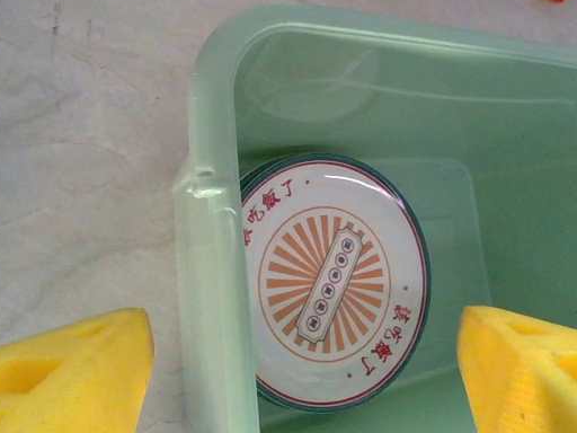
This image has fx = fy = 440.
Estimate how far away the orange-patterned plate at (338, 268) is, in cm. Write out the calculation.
Actual span ≈ 17.8 cm
Edge pixels: (327, 155), (350, 406)
Apparent span = √((350 - 327)² + (406 - 155)²) = 252 px
Distance from the camera = focal length × actual span / apparent span = 440 × 17.8 / 252 = 31.1 cm
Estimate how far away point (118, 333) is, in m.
0.08
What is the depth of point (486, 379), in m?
0.08
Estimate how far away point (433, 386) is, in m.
0.39
